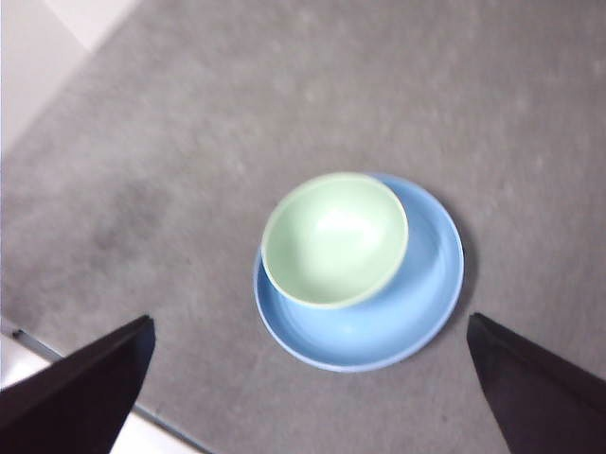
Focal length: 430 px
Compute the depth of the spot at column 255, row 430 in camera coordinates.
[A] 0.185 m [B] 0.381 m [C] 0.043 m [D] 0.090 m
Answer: B
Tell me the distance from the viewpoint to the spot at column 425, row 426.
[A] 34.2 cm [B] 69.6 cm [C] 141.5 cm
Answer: A
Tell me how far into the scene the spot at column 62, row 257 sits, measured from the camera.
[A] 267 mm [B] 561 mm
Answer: B
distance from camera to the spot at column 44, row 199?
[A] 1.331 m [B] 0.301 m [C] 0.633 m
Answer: C
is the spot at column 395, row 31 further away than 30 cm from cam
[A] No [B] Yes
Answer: B
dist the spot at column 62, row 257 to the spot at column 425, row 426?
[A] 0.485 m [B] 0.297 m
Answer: A
